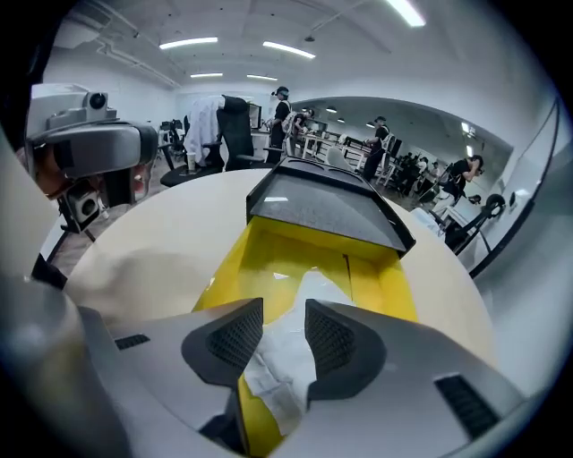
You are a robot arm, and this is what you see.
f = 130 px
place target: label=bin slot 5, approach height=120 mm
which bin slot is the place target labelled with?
The place target is labelled bin slot 5.
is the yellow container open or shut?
It's open.
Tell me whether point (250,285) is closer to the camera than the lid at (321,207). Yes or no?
yes
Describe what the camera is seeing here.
A fisheye view of a gripper with dark textured pads at a white crumpled item in a yellow container with a dark lid, on a round pale table in a room with several people in the background.
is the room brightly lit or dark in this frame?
Brightly lit, overhead lights on.
